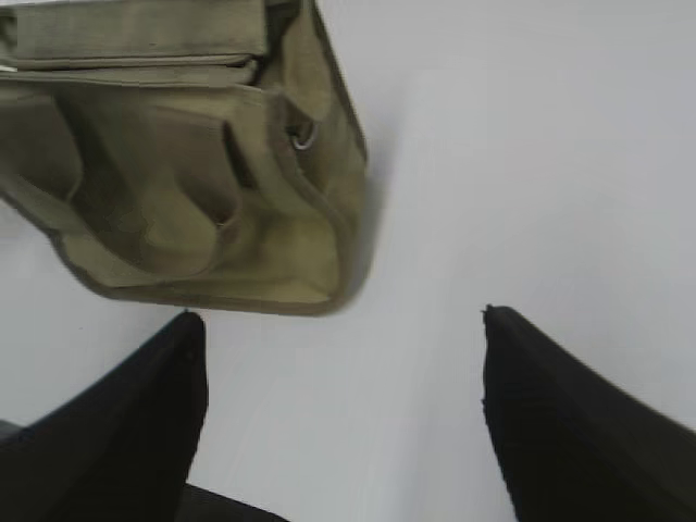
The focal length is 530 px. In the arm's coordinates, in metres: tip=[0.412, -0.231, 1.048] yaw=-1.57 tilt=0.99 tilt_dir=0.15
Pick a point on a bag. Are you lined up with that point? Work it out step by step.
Bag: at (197, 163)
Going straight down, the gripper lands at: (428, 492)
Offset right in the picture ≈ -0.110 m
Offset up in the picture ≈ 0.164 m
Picture right, in the arm's axes = (cos(yaw), sin(yaw)) = (cos(-1.57), sin(-1.57)) = (0.001, -1.000)
Picture up, in the arm's axes = (-sin(yaw), cos(yaw)) = (1.000, 0.001)
Move = offset right × picture right + offset up × picture up = -0.110 × (0.001, -1.000) + 0.164 × (1.000, 0.001) = (0.164, 0.110) m
Target = tip + move = (0.412, -0.231) + (0.164, 0.110) = (0.576, -0.121) m
Length of the move = √(0.164² + 0.110²) = 0.197 m
Lined up (within 0.02 m)? 0.197 ≥ 0.02, so no
